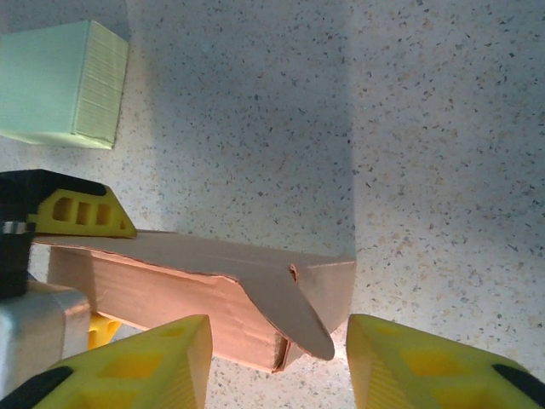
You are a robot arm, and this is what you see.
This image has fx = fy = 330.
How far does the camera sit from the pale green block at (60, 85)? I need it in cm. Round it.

It's 29 cm away.

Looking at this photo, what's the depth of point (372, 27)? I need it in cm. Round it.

Depth: 22 cm.

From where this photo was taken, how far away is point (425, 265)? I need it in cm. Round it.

Close to 20 cm.

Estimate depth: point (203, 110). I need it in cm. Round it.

Maybe 28 cm.

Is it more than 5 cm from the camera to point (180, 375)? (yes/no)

Yes.

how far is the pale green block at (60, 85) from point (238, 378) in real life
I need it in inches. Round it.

Around 11 in.

